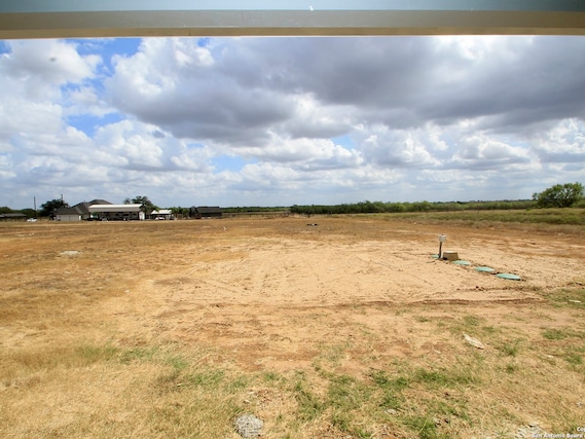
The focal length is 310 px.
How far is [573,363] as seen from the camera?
343cm

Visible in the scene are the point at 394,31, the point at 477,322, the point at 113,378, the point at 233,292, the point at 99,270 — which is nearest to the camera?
the point at 394,31

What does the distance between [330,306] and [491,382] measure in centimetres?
298

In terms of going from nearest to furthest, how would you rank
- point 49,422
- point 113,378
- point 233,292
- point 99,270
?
point 49,422, point 113,378, point 233,292, point 99,270

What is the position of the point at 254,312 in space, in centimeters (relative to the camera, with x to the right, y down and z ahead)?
(-69, 167, 555)

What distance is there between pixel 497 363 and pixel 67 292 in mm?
7889

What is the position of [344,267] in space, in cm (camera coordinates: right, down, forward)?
(160, 149, 944)

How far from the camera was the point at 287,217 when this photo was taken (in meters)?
57.9

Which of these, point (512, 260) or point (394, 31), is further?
point (512, 260)

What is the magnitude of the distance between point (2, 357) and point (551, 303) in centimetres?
856

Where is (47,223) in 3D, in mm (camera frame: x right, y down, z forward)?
(-36899, 641, 46180)

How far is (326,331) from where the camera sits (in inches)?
178

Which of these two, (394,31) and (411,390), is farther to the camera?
(411,390)

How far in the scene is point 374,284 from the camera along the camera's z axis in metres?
7.38

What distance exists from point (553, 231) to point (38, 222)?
6636 cm

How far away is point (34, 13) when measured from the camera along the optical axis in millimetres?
1568

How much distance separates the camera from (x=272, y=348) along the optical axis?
4.01 meters

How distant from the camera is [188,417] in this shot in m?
2.53

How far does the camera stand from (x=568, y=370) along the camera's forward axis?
327 cm

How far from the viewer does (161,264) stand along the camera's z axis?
10.1m

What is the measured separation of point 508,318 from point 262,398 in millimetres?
4344

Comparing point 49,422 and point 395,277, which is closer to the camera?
point 49,422

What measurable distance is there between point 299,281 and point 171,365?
4.66 m
